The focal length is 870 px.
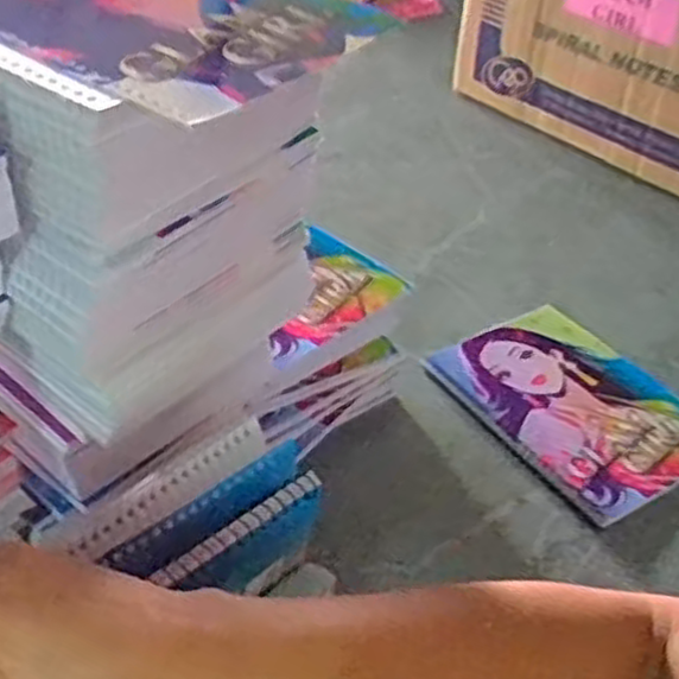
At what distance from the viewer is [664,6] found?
912 millimetres

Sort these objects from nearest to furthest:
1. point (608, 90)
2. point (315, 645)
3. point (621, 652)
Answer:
1. point (315, 645)
2. point (621, 652)
3. point (608, 90)

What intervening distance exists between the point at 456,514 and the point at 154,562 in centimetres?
31.0

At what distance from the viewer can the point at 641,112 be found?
100.3cm

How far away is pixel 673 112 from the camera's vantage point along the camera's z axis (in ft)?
3.21

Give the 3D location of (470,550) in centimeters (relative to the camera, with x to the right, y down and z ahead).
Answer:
(8.9, 14.4, 60.9)

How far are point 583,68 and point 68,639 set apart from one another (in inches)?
36.51

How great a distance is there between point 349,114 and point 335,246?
1.380 ft

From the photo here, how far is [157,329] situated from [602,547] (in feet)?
1.24

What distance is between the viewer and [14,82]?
12.05 inches

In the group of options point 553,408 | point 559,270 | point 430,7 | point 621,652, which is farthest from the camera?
point 430,7

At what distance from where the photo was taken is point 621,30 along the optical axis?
96.8 cm

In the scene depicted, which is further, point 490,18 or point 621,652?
point 490,18

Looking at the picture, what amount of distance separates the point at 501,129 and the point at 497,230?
238mm

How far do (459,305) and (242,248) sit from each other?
457 mm

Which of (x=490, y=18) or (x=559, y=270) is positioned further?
(x=490, y=18)

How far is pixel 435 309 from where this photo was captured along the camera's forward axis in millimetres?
843

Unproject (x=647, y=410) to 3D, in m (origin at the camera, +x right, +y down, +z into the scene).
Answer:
(0.247, 0.056, 0.719)

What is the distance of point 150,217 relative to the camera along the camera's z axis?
34.5 centimetres

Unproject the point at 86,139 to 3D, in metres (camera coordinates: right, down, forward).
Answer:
(-0.089, -0.070, 0.299)

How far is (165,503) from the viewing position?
0.39 metres

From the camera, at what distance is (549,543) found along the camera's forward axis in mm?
615

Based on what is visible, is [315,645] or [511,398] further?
[511,398]
